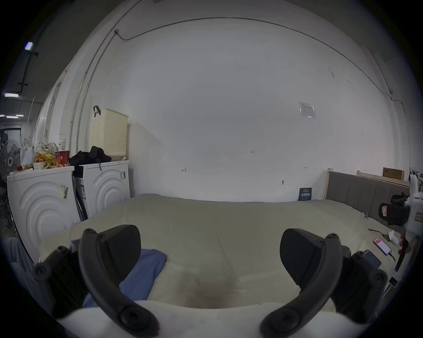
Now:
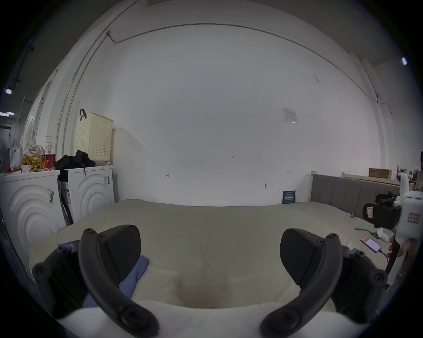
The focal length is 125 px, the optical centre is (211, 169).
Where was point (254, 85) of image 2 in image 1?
[270, 79]
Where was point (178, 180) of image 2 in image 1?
[195, 175]
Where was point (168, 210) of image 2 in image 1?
[185, 204]
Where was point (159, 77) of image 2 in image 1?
[173, 72]
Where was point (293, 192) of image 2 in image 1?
[310, 189]
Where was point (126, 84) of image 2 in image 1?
[139, 80]
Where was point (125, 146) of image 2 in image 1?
[141, 141]
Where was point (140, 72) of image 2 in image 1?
[153, 68]
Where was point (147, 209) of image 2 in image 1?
[164, 203]
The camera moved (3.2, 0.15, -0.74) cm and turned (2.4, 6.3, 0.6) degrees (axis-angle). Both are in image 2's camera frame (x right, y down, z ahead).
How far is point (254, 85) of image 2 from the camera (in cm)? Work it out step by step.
Match in image 1: (270, 79)
Lens distortion: too large to triangulate
Depth ≈ 112.2 cm
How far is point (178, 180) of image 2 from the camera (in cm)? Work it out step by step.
Match in image 1: (195, 175)
Lens distortion: small
With the camera's turn undone = (195, 175) rotated by (-2.4, -6.3, -0.6) degrees = (181, 181)
Shift in x = 181 - 178 = 3 px, too small to triangulate
Depth ≈ 115.6 cm
